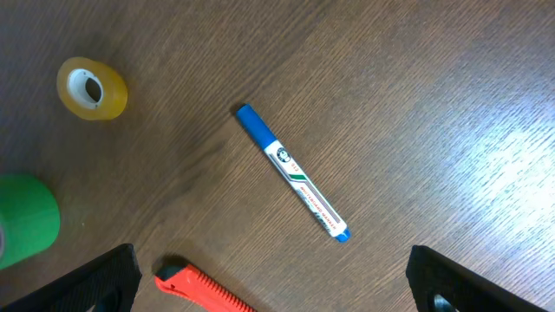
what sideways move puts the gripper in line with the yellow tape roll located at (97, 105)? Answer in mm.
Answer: Roughly 159 mm to the left.
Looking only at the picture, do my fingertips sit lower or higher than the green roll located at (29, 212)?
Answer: In the picture, the fingertips appear lower than the green roll located at (29, 212).
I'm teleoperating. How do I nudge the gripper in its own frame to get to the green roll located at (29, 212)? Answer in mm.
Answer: Move 233 mm to the left, 88 mm down and 144 mm forward.
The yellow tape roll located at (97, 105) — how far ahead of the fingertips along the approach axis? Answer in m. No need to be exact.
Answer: About 0.17 m, forward only.
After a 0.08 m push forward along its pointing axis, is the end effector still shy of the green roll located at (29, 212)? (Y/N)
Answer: Y.
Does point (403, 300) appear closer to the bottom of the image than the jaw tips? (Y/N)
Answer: Y.
